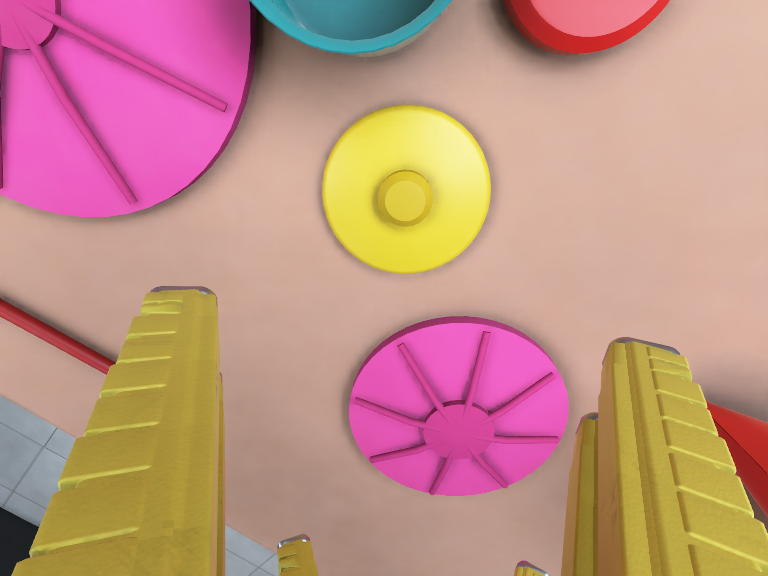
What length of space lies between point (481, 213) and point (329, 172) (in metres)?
0.105

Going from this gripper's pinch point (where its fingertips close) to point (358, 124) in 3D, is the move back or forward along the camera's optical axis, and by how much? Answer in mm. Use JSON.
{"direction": "forward", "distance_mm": 125}

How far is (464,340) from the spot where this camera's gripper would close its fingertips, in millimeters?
184

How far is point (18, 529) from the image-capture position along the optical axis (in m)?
1.599

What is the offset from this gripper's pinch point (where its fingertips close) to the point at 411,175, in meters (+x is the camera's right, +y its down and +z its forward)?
(0.010, -0.098, 0.125)

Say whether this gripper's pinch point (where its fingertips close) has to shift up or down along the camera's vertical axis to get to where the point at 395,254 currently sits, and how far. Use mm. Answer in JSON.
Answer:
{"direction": "up", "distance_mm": 50}

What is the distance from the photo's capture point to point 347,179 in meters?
0.282

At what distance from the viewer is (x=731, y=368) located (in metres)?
0.333

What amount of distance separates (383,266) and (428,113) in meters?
0.106

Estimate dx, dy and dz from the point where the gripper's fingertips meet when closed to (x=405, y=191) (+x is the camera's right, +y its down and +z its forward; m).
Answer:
(0.006, -0.088, 0.126)

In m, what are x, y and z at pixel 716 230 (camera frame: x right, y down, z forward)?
(0.227, -0.039, 0.290)

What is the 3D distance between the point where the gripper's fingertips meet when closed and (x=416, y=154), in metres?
0.172

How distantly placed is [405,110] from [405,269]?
106 mm

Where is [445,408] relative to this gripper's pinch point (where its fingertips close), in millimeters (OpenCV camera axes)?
(40, 67, 185)

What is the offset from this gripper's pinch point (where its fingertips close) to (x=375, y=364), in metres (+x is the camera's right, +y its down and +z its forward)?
(-0.014, 0.034, 0.191)

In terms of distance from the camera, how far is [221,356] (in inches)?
13.98

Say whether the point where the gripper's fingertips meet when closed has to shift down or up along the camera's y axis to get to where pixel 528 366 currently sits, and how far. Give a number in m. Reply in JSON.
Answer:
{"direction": "down", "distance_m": 0.033}

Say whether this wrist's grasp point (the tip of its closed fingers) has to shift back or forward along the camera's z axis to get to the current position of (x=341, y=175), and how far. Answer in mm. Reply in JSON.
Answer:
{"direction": "forward", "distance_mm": 137}

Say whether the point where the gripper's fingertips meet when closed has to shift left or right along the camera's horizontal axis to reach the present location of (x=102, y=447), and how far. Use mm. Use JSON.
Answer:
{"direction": "left", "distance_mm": 55}

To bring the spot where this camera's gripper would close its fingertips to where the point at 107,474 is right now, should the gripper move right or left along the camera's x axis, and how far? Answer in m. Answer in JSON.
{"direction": "left", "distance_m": 0.052}
